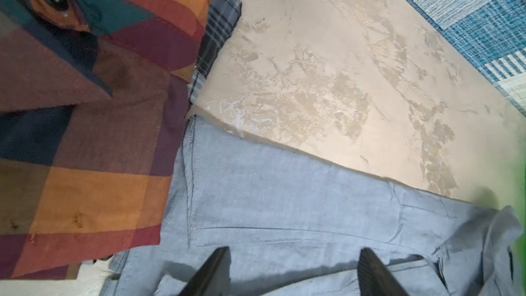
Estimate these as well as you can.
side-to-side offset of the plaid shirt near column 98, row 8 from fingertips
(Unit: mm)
left: 120mm
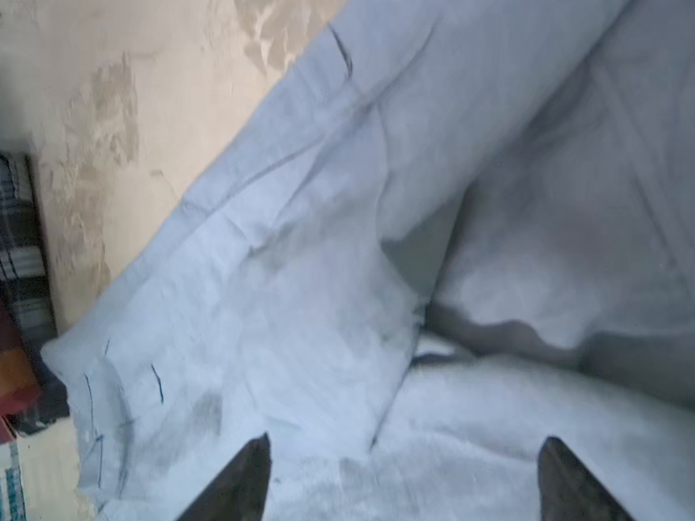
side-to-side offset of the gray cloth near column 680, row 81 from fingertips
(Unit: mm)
right: 88mm
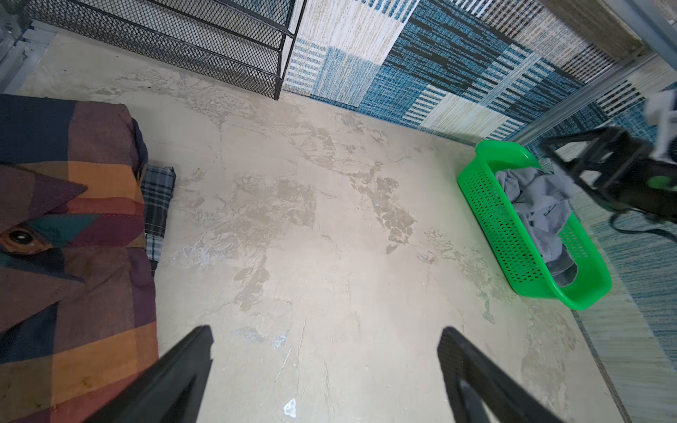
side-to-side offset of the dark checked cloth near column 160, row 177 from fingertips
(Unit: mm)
left: 212mm
